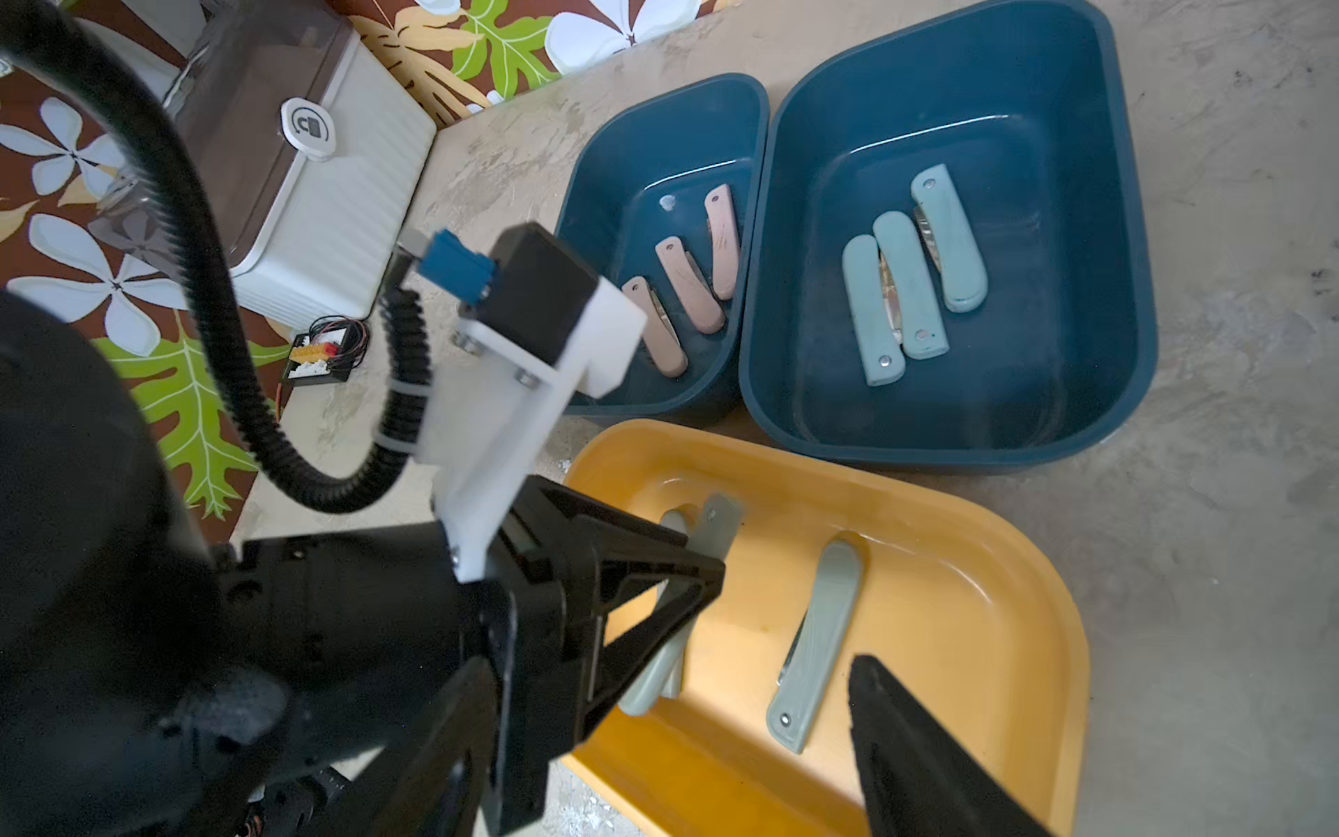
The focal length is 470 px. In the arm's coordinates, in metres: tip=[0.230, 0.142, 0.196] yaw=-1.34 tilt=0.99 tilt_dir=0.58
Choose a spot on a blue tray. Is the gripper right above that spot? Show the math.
Blue tray: at (615, 218)
Going straight down, the gripper lands at: (829, 668)
Offset right in the picture ~ -0.136 m
Offset up in the picture ~ 0.332 m
Picture right, in the arm's axes = (cos(yaw), sin(yaw)) = (cos(-1.34), sin(-1.34)) = (0.229, -0.973)
Picture up, in the arm's axes = (-sin(yaw), cos(yaw)) = (0.973, 0.229)
Move = offset right * picture right + offset up * picture up = -0.136 * (0.229, -0.973) + 0.332 * (0.973, 0.229) = (0.292, 0.208) m
Goal = tip + move = (0.230, 0.142) + (0.292, 0.208) = (0.522, 0.350) m
Distance to move = sqrt(0.292**2 + 0.208**2) = 0.359 m
Lined up (within 0.02 m)? 0.359 >= 0.02, so no
